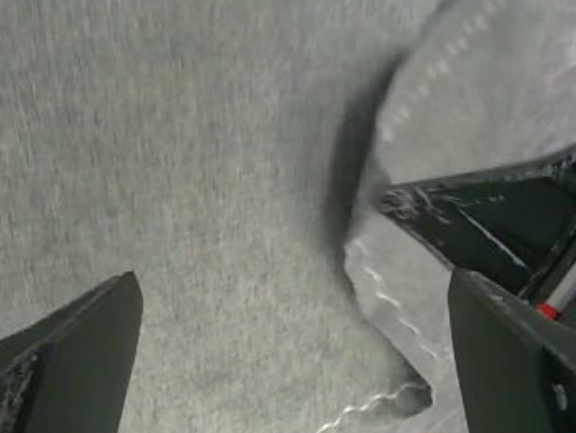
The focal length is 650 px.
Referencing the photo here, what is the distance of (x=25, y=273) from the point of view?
0.896 ft

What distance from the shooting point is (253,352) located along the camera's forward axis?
0.353 m

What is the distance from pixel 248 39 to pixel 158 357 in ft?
0.522

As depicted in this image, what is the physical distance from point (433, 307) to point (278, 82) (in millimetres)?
197

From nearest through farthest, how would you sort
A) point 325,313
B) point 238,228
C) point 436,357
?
1. point 238,228
2. point 325,313
3. point 436,357

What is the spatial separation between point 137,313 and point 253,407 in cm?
22.4

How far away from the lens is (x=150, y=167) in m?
0.295

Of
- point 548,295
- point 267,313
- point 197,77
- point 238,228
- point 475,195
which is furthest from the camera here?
point 267,313

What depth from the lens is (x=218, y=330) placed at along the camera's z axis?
33.7 cm

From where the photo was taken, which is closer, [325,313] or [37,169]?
[37,169]

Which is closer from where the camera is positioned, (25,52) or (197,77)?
(25,52)

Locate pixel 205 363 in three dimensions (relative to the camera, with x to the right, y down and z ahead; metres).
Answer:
(-0.042, 0.075, 0.336)

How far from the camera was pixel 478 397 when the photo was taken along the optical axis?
0.126 meters

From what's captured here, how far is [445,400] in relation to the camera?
0.466m

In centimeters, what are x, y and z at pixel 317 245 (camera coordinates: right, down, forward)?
(1.6, 1.6, 36.2)

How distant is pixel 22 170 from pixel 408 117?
21.8 cm

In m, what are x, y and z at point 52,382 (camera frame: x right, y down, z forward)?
(-0.036, 0.025, 0.099)

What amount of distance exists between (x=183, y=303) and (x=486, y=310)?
0.723 feet

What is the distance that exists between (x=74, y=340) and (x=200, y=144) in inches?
8.11

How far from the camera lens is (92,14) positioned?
0.264 metres

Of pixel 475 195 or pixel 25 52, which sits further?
pixel 475 195

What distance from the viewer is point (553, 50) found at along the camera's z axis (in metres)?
0.451

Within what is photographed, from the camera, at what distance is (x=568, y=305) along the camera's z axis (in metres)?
0.240
